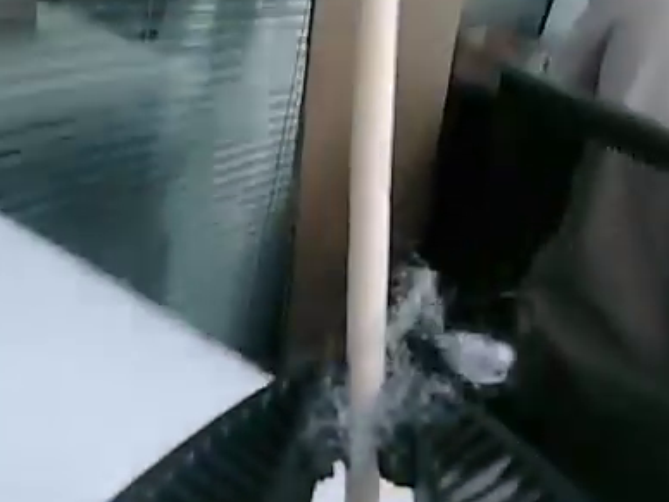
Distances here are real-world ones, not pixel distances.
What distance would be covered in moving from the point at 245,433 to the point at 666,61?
0.689m

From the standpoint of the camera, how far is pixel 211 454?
0.348ft

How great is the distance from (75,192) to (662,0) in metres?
0.714

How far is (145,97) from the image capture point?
104.8 centimetres

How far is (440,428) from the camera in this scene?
0.111m

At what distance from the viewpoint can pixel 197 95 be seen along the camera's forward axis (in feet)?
3.652

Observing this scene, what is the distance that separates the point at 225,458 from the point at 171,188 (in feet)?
3.466

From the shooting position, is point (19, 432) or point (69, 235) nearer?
point (19, 432)

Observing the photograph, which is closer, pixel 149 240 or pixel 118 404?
pixel 118 404

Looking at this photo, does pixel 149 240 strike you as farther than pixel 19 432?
Yes

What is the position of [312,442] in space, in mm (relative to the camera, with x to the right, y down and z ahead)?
(-3, 28, 115)

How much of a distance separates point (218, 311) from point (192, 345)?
73.4cm

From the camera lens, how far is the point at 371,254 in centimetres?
12.3

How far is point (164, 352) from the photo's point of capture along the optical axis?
1.834ft

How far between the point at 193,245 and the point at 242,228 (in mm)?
100

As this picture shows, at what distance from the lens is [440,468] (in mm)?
104

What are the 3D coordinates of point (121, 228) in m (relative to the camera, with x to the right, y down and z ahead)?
(-0.288, -0.031, 1.086)

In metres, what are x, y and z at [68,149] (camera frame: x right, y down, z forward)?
(-0.323, -0.124, 0.979)

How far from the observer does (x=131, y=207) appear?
1.088 metres

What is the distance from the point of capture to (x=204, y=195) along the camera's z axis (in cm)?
118.7

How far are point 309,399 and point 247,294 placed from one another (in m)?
1.235
